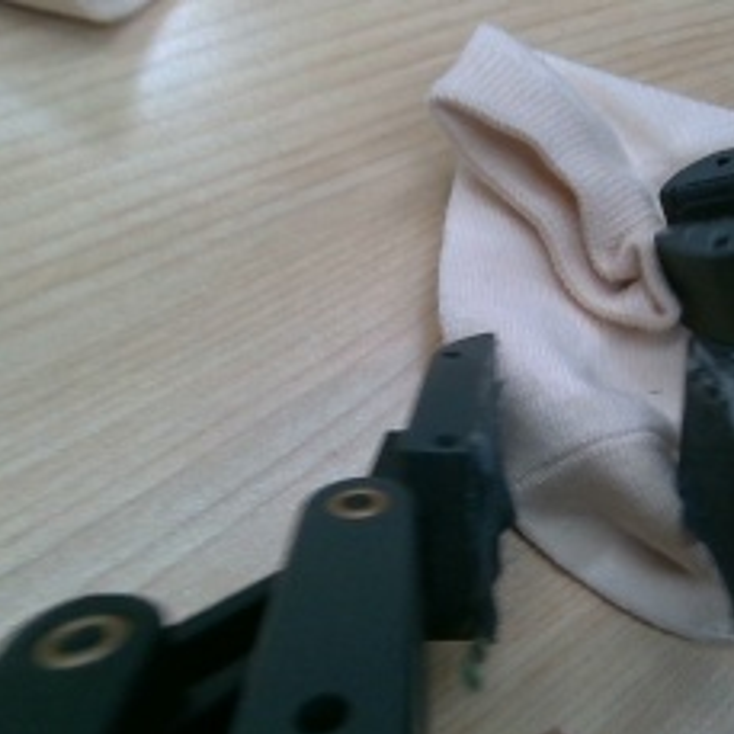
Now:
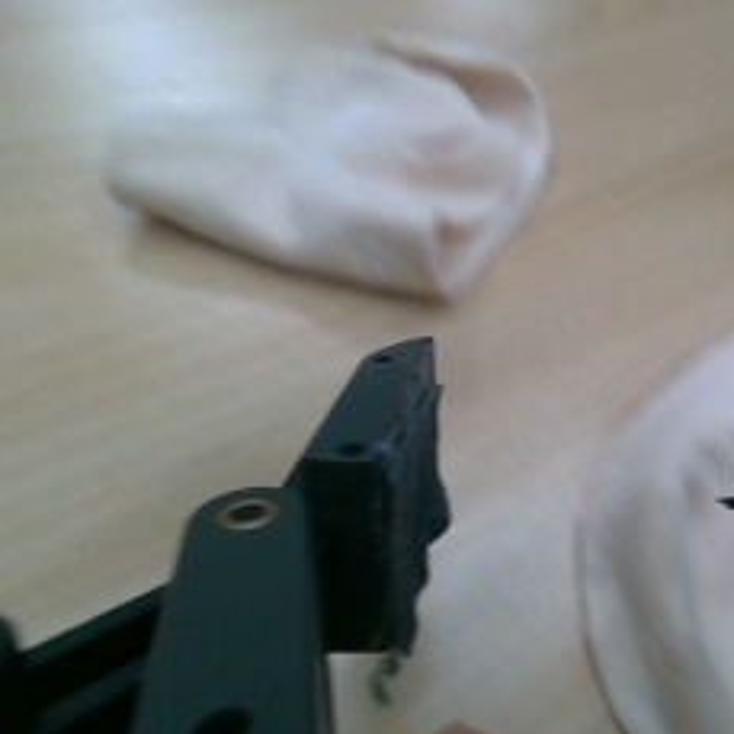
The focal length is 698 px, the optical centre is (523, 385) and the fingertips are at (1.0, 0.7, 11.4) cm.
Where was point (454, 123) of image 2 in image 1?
out of view
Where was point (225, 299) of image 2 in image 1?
out of view
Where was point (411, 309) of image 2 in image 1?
[60, 31]
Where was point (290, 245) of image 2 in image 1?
out of view
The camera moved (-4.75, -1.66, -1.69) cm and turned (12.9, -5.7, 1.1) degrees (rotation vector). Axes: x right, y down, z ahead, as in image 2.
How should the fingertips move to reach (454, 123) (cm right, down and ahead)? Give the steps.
Match in image 1: out of view, so can't triangulate
Depth by eye ≈ 19.0 cm
Right of the camera = (x − centre x) × depth ÷ focal length = (454 − 523) × 19.0 ÷ 698 = -1.9 cm
Down from the camera = (y − centre y) × depth ÷ focal length = (123 − 385) × 19.0 ÷ 698 = -7.1 cm
Offset = (right, down, depth) − fingertips = (-1.9, -7.1, 19.0) − (1.0, 0.7, 11.4) = (-2.9, -7.8, 7.6) cm
Between the fingers? no
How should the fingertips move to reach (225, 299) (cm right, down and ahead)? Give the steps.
Match in image 1: out of view, so can't triangulate
Depth by eye ≈ 15.8 cm
Right of the camera = (x − centre x) × depth ÷ focal length = (225 − 523) × 15.8 ÷ 698 = -6.7 cm
Down from the camera = (y − centre y) × depth ÷ focal length = (299 − 385) × 15.8 ÷ 698 = -1.9 cm
Offset = (right, down, depth) − fingertips = (-6.7, -1.9, 15.8) − (1.0, 0.7, 11.4) = (-7.7, -2.6, 4.4) cm
Between the fingers? no
